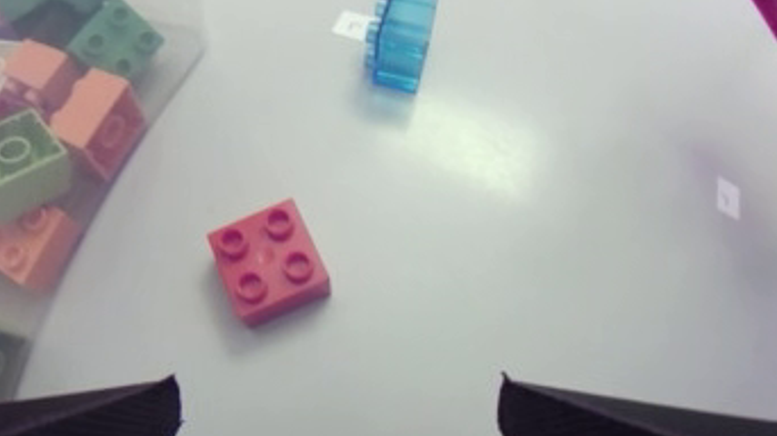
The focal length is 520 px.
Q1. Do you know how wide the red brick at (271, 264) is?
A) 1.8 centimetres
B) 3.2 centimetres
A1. B

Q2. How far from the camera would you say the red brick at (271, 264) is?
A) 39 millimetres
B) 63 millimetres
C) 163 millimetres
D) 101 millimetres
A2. C

